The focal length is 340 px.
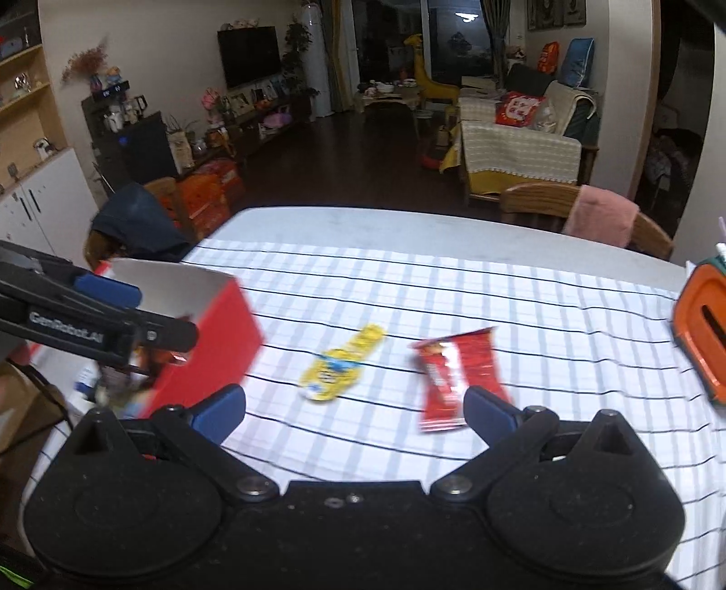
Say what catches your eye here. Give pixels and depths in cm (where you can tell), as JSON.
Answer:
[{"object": "red packet", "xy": [456, 377], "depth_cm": 31.1}, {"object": "orange holder", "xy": [703, 336]}, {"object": "yellow packet", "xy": [341, 363], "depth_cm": 36.1}]

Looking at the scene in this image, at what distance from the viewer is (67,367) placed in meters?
0.347

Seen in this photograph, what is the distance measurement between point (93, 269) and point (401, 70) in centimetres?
432.3

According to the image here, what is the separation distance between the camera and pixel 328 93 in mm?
3850

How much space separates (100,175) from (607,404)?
2522mm

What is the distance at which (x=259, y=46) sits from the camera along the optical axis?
2792 millimetres

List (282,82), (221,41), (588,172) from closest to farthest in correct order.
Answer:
(588,172) < (221,41) < (282,82)

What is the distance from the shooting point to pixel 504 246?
19.69 inches

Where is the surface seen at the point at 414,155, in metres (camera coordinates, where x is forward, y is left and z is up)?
(2.613, -0.495, 1.313)

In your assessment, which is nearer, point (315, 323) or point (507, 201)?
point (315, 323)

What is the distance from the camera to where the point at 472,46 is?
10.474ft

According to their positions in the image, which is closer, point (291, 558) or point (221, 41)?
point (291, 558)

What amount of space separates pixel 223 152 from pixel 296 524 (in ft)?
9.843

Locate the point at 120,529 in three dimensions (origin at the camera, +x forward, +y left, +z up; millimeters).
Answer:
(36, 38, -35)

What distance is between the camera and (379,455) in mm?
295

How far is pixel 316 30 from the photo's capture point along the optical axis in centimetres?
318.3

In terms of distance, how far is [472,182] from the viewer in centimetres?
178.0

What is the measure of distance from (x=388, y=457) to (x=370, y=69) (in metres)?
4.887
